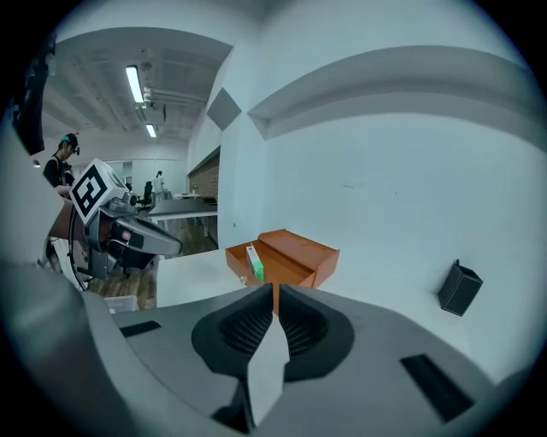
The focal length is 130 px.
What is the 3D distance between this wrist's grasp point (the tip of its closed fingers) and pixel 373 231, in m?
0.627

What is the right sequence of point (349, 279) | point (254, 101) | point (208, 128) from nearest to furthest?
point (349, 279) → point (254, 101) → point (208, 128)

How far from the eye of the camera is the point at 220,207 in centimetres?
131.9

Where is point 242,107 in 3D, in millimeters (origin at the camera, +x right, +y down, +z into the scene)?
(-250, -896, 818)

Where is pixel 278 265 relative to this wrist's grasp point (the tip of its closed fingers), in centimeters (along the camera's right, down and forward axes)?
(2.4, 12.4, 37.2)

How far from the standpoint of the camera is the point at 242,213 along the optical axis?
1057 millimetres

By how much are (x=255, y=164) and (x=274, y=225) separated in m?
0.530

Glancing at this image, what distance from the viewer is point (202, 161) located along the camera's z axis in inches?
95.18

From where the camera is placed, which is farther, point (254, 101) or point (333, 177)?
point (254, 101)

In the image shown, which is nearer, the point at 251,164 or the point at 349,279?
the point at 349,279

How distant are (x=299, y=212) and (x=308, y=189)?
6.34 inches

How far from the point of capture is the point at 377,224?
19.75 inches

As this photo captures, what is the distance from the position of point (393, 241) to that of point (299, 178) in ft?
2.070

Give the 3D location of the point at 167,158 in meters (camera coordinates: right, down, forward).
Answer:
(-4.746, -2.739, 4.451)

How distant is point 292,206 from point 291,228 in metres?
0.156

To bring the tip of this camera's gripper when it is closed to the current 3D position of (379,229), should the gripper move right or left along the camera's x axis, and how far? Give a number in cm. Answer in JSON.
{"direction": "right", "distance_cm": 49.1}

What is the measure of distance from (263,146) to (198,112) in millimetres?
4583

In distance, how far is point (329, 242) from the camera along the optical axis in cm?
69.6

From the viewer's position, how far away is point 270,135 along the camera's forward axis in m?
0.974

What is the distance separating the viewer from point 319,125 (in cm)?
65.4

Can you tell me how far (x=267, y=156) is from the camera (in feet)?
3.358

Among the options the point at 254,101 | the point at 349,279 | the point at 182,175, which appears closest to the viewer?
the point at 349,279

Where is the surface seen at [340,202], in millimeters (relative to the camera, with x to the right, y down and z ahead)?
(350, -90, 631)

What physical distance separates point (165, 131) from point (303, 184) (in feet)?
23.135

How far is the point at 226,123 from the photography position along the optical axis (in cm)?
106.0

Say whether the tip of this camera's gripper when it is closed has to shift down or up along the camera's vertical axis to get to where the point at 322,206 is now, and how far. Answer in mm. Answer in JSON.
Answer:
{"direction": "up", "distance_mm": 126}

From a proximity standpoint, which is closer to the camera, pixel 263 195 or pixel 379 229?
pixel 379 229
